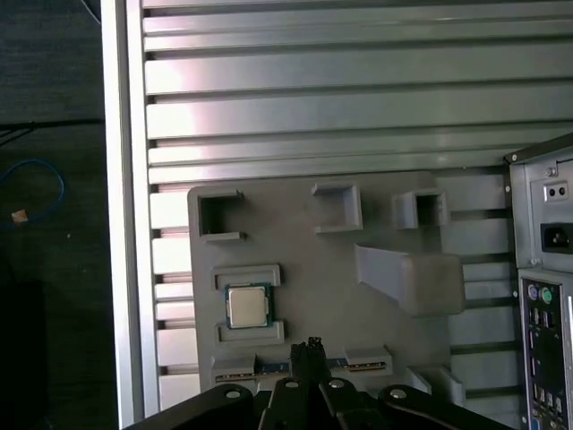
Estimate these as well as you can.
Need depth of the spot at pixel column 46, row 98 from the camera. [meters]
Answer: In this image, the depth of the spot at pixel column 46, row 98 is roughly 1.175 m.
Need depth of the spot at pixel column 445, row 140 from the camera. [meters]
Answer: In this image, the depth of the spot at pixel column 445, row 140 is roughly 0.320 m.
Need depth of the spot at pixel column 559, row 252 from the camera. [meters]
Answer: In this image, the depth of the spot at pixel column 559, row 252 is roughly 0.277 m.
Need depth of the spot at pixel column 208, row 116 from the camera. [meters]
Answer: In this image, the depth of the spot at pixel column 208, row 116 is roughly 0.315 m.
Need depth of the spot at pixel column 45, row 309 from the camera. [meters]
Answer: In this image, the depth of the spot at pixel column 45, row 309 is roughly 1.138 m.
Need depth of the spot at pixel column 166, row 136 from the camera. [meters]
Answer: In this image, the depth of the spot at pixel column 166, row 136 is roughly 0.314 m.
